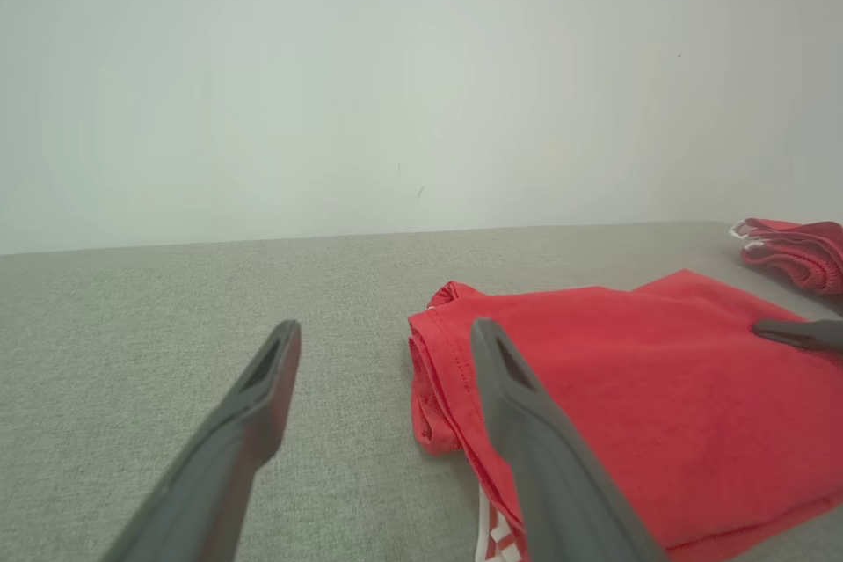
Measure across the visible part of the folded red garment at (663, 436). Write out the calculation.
True size: about 16.3 cm
Edge pixels: (593, 286), (722, 561)
Size in pixels = sqrt((722 - 593)^2 + (561 - 286)^2) = 304 px
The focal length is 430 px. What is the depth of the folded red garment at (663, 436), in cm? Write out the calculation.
Distance from the camera = focal length * true size / size in pixels = 430 * 16.3 / 304 = 23.1 cm
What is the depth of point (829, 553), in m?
0.187
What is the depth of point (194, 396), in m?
0.232
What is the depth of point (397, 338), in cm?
28.4
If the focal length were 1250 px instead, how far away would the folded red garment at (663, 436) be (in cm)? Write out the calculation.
Distance from the camera = focal length * true size / size in pixels = 1250 * 16.3 / 304 = 67.0 cm
